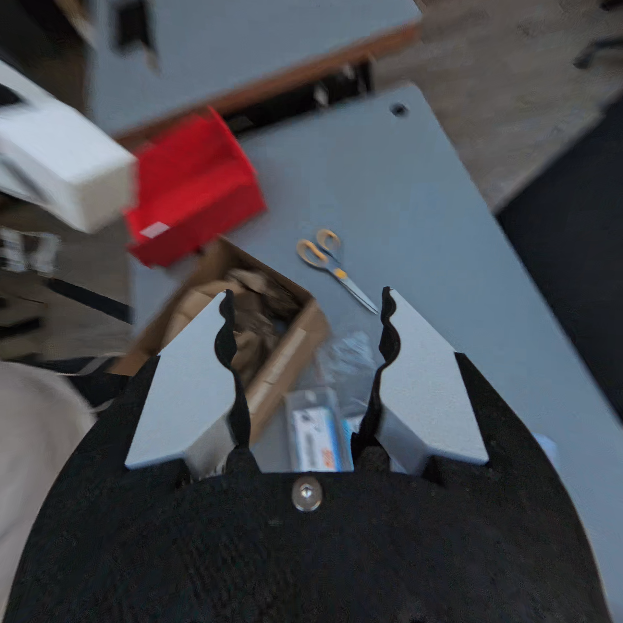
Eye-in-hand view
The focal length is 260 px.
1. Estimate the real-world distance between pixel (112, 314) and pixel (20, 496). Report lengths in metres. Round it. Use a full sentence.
The estimated distance from pixel (20, 496) to pixel (112, 314) is 1.50 m.
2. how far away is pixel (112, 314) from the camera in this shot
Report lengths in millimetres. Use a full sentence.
The range from the camera to pixel (112, 314) is 1505 mm.
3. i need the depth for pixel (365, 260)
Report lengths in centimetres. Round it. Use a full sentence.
The distance from the camera to pixel (365, 260) is 50 cm.
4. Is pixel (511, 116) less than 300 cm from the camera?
Yep
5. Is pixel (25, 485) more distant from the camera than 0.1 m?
Yep
